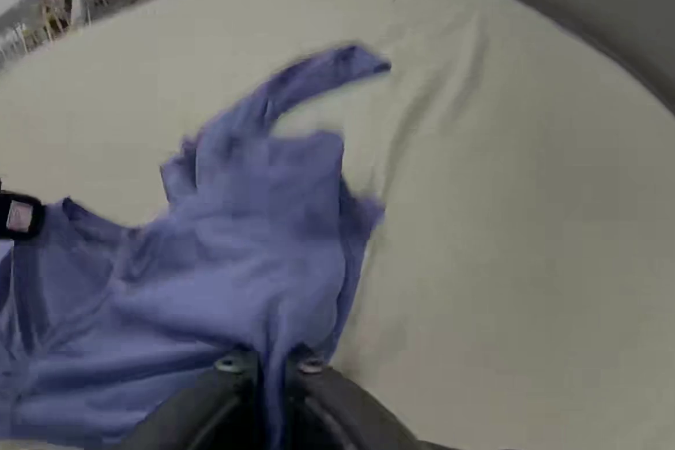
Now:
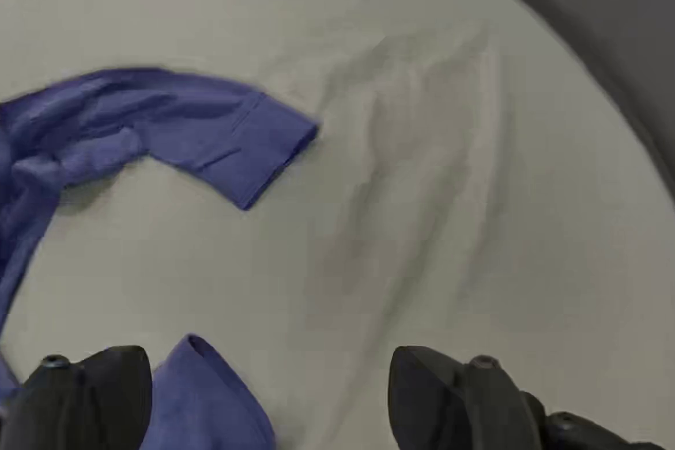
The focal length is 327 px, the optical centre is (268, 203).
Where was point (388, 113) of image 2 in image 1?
[403, 52]
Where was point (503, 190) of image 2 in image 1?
[477, 72]
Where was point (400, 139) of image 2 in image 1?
[411, 59]
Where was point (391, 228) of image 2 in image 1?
[412, 84]
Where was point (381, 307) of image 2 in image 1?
[414, 105]
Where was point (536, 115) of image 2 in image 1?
[503, 46]
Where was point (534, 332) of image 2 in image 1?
[514, 118]
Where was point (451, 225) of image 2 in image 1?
[446, 82]
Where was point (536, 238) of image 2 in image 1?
[504, 87]
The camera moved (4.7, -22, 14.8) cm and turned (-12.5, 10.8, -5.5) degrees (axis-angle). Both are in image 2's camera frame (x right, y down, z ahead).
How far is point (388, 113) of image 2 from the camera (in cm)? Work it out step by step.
Match in image 1: (403, 52)
Lens distortion: too large to triangulate
Depth ≈ 24.8 cm
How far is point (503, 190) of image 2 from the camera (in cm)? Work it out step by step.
Match in image 1: (477, 72)
Lens distortion: too large to triangulate
Depth ≈ 21.4 cm
